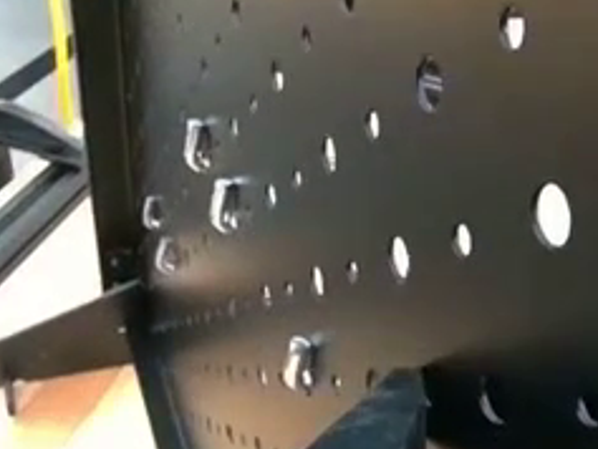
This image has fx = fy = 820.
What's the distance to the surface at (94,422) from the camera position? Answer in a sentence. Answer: The z-distance from the camera to the surface at (94,422) is 38 centimetres.
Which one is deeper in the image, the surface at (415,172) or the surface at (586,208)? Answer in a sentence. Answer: Between the surface at (586,208) and the surface at (415,172), the greater distance from the camera belongs to the surface at (415,172).
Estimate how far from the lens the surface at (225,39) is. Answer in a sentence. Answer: Along the camera's viewing axis, the surface at (225,39) is 19 centimetres out.
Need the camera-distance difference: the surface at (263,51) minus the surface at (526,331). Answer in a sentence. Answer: The depth of the surface at (263,51) exceeds that of the surface at (526,331) by 8 centimetres.
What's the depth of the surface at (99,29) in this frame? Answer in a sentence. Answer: The distance between the camera and the surface at (99,29) comes out to 31 centimetres.
